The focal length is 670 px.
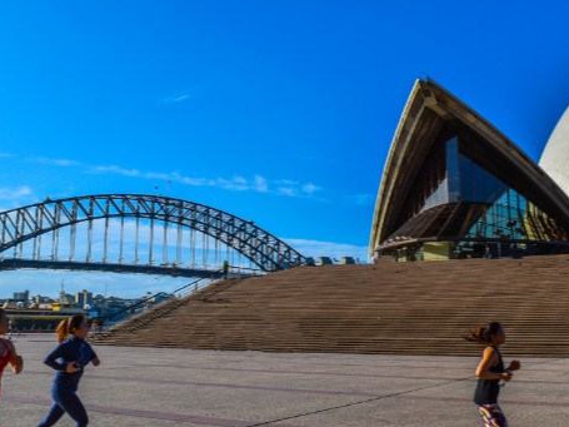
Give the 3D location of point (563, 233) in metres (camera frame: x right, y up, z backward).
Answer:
(18.40, -1.33, -43.50)

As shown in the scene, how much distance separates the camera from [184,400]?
10.5 metres

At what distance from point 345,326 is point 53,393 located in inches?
694

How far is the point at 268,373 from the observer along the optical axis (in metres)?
14.8

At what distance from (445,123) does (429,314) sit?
25348mm

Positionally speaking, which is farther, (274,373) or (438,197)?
(438,197)

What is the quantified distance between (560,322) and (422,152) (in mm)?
29246

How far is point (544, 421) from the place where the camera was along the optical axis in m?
8.09

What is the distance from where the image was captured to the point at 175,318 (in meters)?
28.7

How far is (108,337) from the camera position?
29181 millimetres

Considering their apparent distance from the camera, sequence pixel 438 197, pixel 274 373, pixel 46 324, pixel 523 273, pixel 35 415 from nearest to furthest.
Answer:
pixel 35 415 < pixel 274 373 < pixel 523 273 < pixel 438 197 < pixel 46 324

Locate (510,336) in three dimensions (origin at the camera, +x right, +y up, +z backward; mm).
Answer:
(6736, -3646, -19795)

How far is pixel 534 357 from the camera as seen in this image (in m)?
18.4

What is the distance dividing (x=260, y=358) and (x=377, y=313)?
5.69m

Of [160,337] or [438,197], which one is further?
[438,197]

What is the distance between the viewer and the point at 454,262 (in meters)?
30.1

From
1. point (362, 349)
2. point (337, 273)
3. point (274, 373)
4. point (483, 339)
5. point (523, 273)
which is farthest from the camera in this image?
point (337, 273)

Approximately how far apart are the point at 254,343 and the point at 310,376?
9673 mm

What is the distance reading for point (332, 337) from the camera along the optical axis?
74.6 ft

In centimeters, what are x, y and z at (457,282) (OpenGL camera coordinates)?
(681, -271, -2625)

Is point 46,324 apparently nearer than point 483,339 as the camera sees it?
No

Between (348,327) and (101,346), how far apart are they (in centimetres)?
1073

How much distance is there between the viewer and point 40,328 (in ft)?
209
